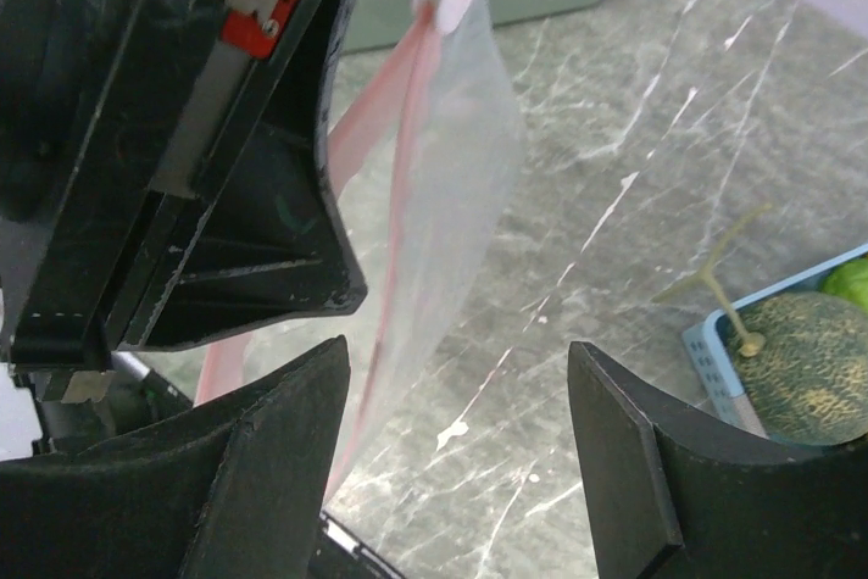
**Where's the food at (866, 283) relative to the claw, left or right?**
Right, judging by the image.

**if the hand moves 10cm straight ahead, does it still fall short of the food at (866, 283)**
yep

